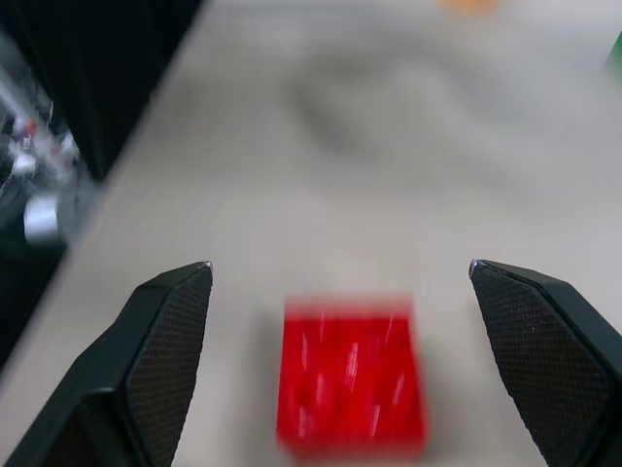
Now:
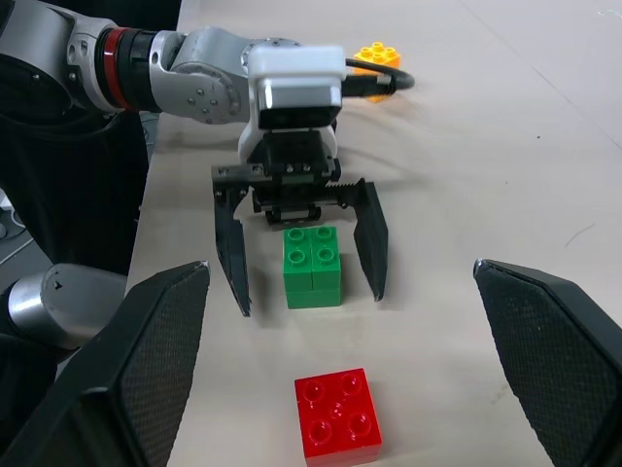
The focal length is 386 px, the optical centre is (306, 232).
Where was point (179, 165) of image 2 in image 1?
[212, 60]
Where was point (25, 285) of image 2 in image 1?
[44, 197]
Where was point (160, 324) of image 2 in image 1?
on the gripper
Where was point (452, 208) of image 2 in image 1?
[581, 131]
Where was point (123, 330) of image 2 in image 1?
on the gripper
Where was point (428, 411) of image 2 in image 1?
hidden
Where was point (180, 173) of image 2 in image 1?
[211, 68]
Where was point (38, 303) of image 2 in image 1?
[52, 217]
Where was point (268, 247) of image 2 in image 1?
[302, 154]
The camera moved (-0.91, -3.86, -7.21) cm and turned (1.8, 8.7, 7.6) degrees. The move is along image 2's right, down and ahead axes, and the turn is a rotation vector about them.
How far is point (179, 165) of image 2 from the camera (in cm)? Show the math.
In image 1: (212, 60)
Lens distortion: small
Without the rotation = (212, 60) rotated by (-1.8, -8.7, -7.6) degrees = (126, 84)
Disparity in y = 84 − 165 = -81 px
Pixels from centre = 84 − 232 = -148 px
Depth = (focal length × move down − pixels from centre × move ahead) / disparity = (386 × (-3.86) − (-148) × (-7.21)) / (-81) = (-1489.96 − 1067.08) / (-81) = -2557.04 / (-81) = 31.6 cm
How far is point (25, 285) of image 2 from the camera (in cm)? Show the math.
In image 1: (44, 197)
Lens distortion: small
Without the rotation = (44, 197) rotated by (-1.8, -8.7, -7.6) degrees = (-54, 249)
Disparity in x = -54 − 25 = -79 px
Pixels from centre = -54 − 306 = -360 px
Depth = (focal length × move right − pixels from centre × move ahead) / disparity = (386 × (-0.91) − (-360) × (-7.21)) / (-79) = (-351.26 − 2595.6) / (-79) = -2946.86 / (-79) = 37.3 cm
